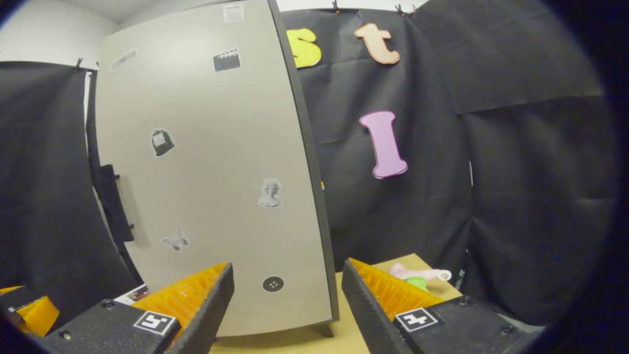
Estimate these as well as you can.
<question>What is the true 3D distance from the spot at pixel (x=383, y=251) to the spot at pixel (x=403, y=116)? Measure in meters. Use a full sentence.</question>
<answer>The actual distance between the spot at pixel (x=383, y=251) and the spot at pixel (x=403, y=116) is close to 0.634 m.</answer>
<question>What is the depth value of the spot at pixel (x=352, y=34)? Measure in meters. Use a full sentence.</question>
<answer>Measured from the camera, the spot at pixel (x=352, y=34) is 0.786 m away.</answer>
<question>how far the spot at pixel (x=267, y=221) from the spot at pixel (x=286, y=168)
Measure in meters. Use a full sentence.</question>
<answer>Between the spot at pixel (x=267, y=221) and the spot at pixel (x=286, y=168), the distance is 0.094 m.</answer>
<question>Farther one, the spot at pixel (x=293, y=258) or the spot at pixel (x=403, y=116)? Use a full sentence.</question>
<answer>Of the spot at pixel (x=293, y=258) and the spot at pixel (x=403, y=116), the more remote from the camera is the spot at pixel (x=403, y=116).</answer>
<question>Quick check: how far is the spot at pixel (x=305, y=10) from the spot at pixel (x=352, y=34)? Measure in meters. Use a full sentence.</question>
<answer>As the crow flies, the spot at pixel (x=305, y=10) to the spot at pixel (x=352, y=34) is 0.257 m.</answer>
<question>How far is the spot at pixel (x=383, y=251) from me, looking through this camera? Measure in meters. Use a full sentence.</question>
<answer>The image puts the spot at pixel (x=383, y=251) at a depth of 0.895 m.</answer>
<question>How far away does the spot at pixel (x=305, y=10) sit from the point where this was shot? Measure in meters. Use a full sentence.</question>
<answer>From where the picture was taken, the spot at pixel (x=305, y=10) is about 0.769 m away.</answer>
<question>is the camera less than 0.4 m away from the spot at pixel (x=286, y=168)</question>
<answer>Yep</answer>
